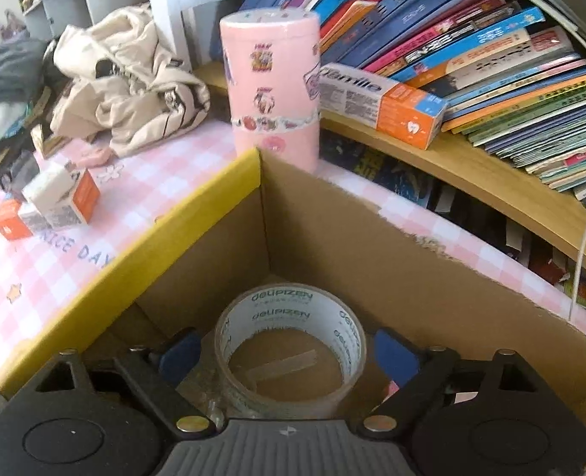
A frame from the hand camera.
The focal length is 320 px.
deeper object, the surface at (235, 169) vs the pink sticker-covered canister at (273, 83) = the pink sticker-covered canister at (273, 83)
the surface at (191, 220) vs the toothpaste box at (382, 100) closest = the surface at (191, 220)
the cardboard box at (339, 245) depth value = 16.8 centimeters
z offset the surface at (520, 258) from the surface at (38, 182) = 12.4 centimeters
